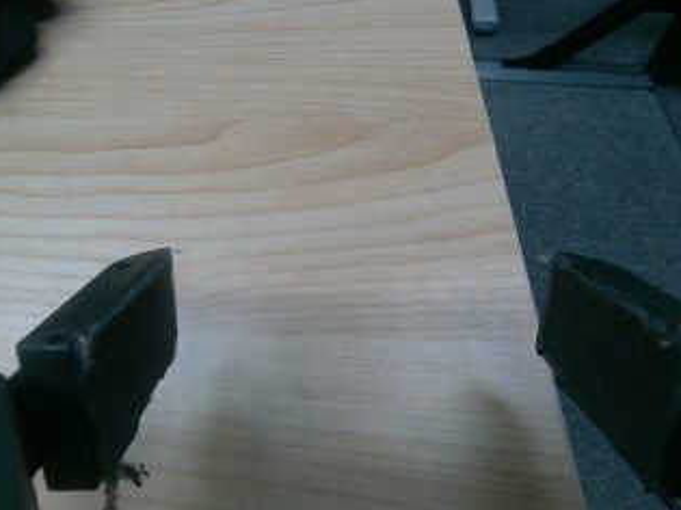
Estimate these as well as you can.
Query: The surface at (x=63, y=52) is how far from the camera? Answer in a sentence.
Result: It's roughly 19.7cm from the lens.
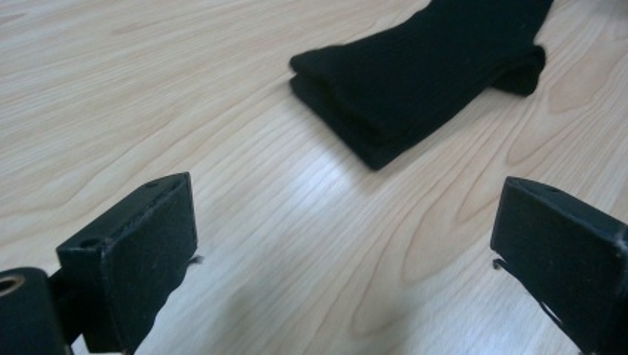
Query: The surface at (x=381, y=178) is how far from the camera? Answer in a sentence.
Result: It's roughly 15.2cm from the lens.
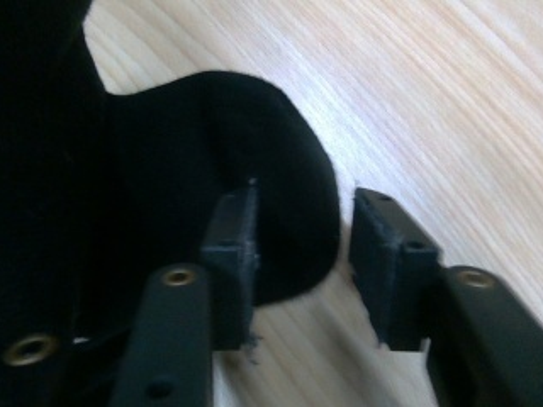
Query: The surface at (x=369, y=285) is how far from the camera? Answer in a sentence.
Result: It's roughly 8.4cm from the lens.
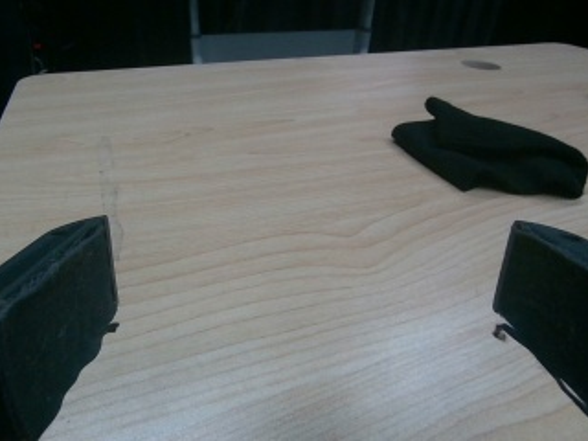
Query: The surface at (x=113, y=394) is how far from the camera? Answer in a sentence.
Result: It's roughly 13.5cm from the lens.
